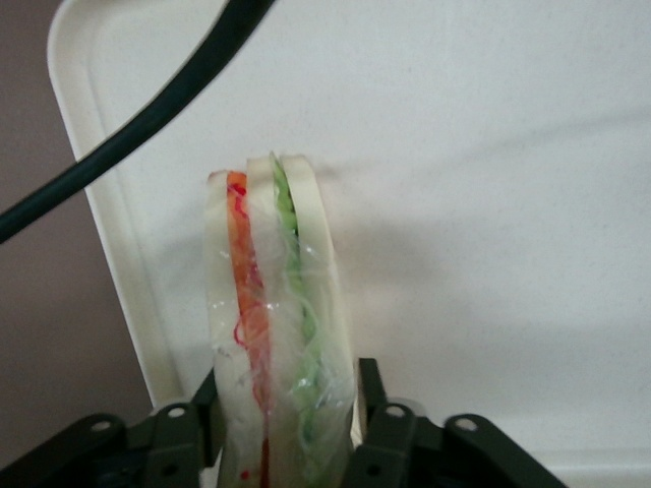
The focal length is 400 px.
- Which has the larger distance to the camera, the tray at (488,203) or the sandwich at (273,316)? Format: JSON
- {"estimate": "tray"}
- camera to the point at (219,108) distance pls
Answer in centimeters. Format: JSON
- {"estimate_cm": 17.9}
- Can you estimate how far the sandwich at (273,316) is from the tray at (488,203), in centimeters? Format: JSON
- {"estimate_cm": 10.6}
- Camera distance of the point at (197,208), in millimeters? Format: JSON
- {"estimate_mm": 192}
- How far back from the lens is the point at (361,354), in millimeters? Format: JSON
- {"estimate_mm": 197}
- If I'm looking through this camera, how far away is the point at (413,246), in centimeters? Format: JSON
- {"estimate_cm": 18.0}
